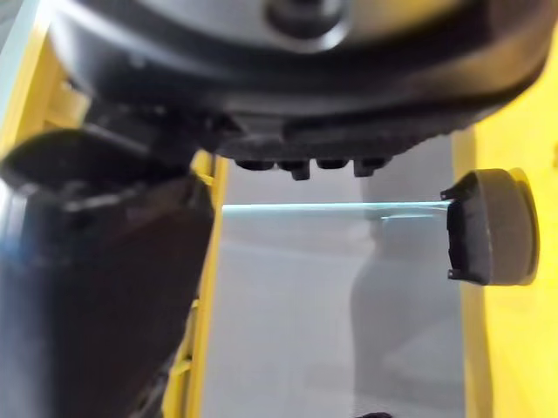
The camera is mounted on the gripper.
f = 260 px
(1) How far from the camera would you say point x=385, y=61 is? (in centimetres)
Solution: It's about 4.4 centimetres away.
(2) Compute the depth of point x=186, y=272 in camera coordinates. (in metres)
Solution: Depth: 0.076 metres.
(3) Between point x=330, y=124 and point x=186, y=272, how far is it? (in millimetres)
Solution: Roughly 56 millimetres.
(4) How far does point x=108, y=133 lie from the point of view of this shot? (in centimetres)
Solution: The camera is 5.6 centimetres from point x=108, y=133.
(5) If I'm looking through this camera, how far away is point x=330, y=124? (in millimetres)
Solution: Maybe 54 millimetres.
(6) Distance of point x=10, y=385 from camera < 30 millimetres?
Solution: no
